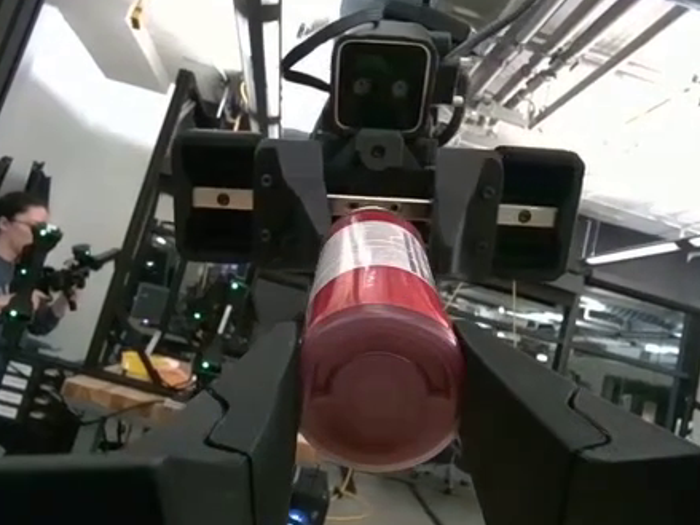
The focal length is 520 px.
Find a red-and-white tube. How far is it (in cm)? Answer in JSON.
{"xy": [380, 351], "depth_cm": 9.2}
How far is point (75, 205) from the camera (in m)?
3.476
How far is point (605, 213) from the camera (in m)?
4.488
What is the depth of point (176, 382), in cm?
175.6
